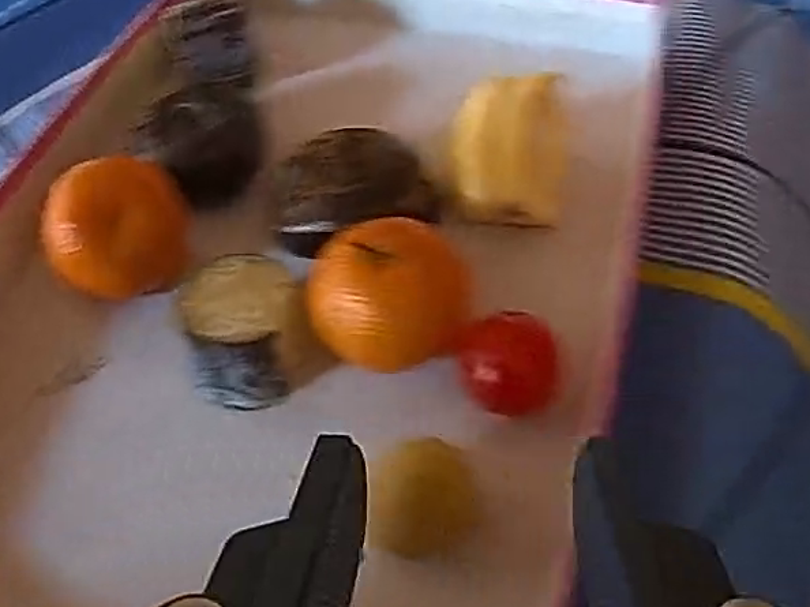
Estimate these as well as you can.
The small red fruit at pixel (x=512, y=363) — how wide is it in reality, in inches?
Roughly 0.9 inches.
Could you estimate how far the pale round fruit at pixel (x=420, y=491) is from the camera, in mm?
About 174 millimeters from the camera.
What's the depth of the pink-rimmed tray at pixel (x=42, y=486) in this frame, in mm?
Roughly 196 millimeters.
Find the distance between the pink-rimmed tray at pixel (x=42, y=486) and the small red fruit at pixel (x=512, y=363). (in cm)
approx 12.9 centimeters
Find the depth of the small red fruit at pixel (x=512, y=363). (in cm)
Its depth is about 19.7 centimeters.
